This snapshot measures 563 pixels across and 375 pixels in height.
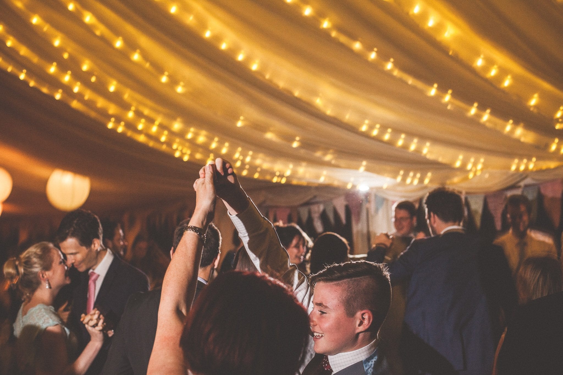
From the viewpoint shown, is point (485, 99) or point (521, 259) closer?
point (485, 99)

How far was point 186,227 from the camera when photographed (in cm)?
100

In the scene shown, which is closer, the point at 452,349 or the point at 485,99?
the point at 452,349

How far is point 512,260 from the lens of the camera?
12.8ft

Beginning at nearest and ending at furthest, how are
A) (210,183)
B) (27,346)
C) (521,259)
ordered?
(210,183), (27,346), (521,259)

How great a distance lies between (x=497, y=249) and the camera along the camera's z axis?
8.23 ft

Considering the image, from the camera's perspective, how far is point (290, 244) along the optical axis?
291 centimetres

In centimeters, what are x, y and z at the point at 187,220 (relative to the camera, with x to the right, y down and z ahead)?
(-44, 15, 209)

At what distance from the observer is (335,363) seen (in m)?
1.40

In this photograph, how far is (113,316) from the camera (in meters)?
2.45

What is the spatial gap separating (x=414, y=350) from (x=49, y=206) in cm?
705

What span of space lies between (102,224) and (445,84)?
2.74 meters

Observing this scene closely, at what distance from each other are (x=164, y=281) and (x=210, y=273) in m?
1.08

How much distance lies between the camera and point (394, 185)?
5.33m

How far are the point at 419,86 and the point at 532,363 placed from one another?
220 cm

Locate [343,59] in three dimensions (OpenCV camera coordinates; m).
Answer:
(0.40, -0.82, 2.87)

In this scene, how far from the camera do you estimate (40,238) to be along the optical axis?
9.12 metres

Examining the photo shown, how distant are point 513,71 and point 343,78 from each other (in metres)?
1.05

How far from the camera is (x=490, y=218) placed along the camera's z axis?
16.0 feet

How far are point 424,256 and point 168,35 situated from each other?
2.11 m

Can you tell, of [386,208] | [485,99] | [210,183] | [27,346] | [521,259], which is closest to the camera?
[210,183]

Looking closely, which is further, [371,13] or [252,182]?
[252,182]

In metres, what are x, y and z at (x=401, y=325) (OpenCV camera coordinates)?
(0.67, 0.77, 2.48)
